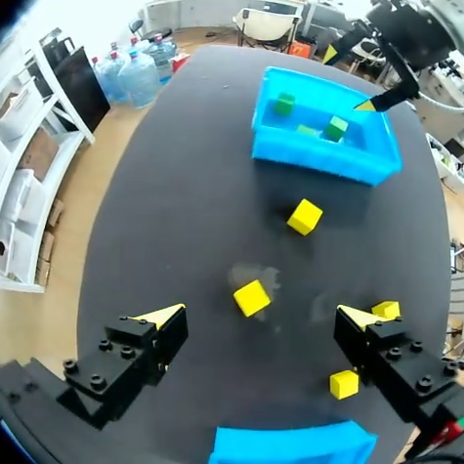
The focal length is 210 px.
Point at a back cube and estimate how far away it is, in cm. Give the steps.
Position in the image: (251, 299)
Edge pixels: (238, 306), (265, 290)
Span in the image = √((265 − 238)² + (306 − 290)²) = 31 px
Physical span ≈ 3.5 cm
Depth = focal length × physical span ÷ span in the image = 210 × 3.5 ÷ 31 = 23.7 cm
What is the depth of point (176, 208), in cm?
26.1
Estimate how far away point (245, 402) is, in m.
0.205
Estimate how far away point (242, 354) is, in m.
0.225
